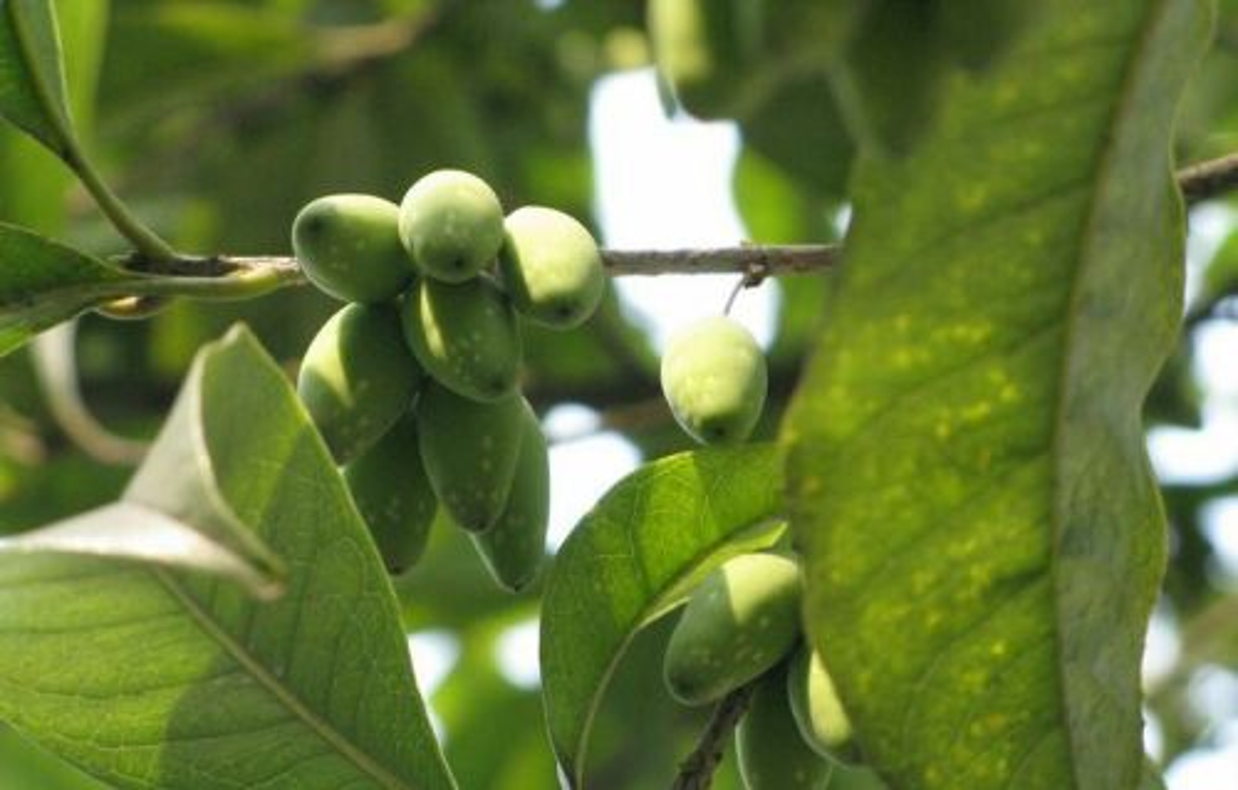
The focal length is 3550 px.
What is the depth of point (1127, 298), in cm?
34.1
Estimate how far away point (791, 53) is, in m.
0.290
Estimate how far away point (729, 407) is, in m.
0.382
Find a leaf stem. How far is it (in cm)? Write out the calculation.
Location: (117, 209)
Edge pixels: (65, 144), (162, 261)
Size in pixels = √((162 − 65)² + (261 − 144)²) = 152 px
True size ≈ 1.7 cm
Depth = focal length × true size ÷ size in pixels = 3550 × 1.7 ÷ 152 = 39.7 cm
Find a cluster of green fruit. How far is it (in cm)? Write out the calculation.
Location: (441, 360)
Edge pixels: (432, 177), (501, 583)
Size in pixels = √((501 − 432)² + (583 − 177)²) = 412 px
True size ≈ 4.5 cm
Depth = focal length × true size ÷ size in pixels = 3550 × 4.5 ÷ 412 = 38.8 cm
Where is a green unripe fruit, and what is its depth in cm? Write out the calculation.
Location: (521, 513)
Edge pixels: (506, 588), (536, 414)
Size in pixels = √((536 − 506)² + (588 − 414)²) = 177 px
True size ≈ 2.0 cm
Depth = focal length × true size ÷ size in pixels = 3550 × 2.0 ÷ 177 = 40.1 cm
